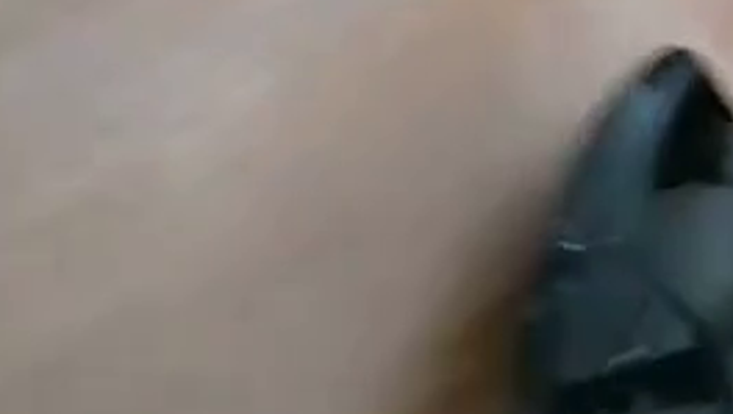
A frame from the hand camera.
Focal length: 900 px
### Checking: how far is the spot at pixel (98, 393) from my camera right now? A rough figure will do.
5 inches.

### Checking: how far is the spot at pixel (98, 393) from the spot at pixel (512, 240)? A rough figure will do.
3 inches.

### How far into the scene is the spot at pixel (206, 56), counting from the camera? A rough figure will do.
6 inches.

